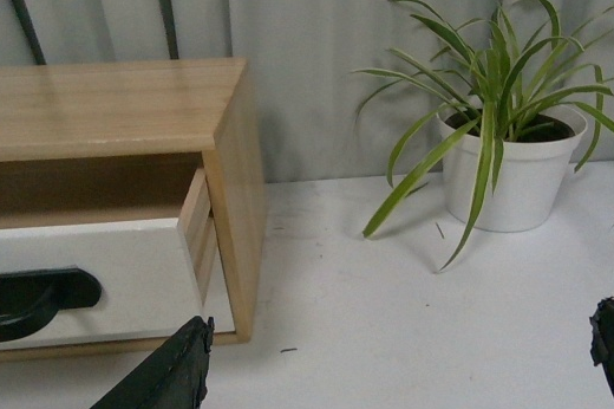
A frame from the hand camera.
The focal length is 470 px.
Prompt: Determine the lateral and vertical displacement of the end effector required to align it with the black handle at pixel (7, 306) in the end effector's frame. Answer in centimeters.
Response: Left 19 cm and down 10 cm

